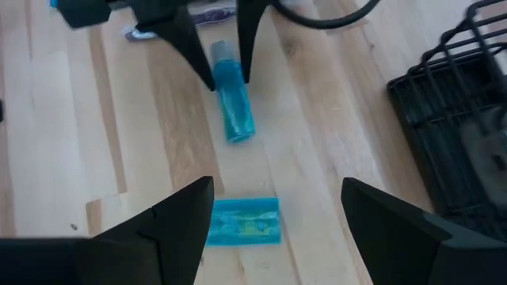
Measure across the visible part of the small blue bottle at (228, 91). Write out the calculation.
Actual size: about 2.7 cm
Opposite edges: (217, 94), (245, 88)
Size in pixels = sqrt((245 - 217)^2 + (94 - 88)^2) = 29 px
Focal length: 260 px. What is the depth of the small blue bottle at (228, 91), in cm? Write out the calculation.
Depth = focal length * actual size / size in pixels = 260 * 2.7 / 29 = 24.2 cm
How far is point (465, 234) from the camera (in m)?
0.061
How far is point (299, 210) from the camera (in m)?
0.217
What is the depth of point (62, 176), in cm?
25.1
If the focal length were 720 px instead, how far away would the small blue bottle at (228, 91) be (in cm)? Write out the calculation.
Depth = focal length * actual size / size in pixels = 720 * 2.7 / 29 = 67.0 cm
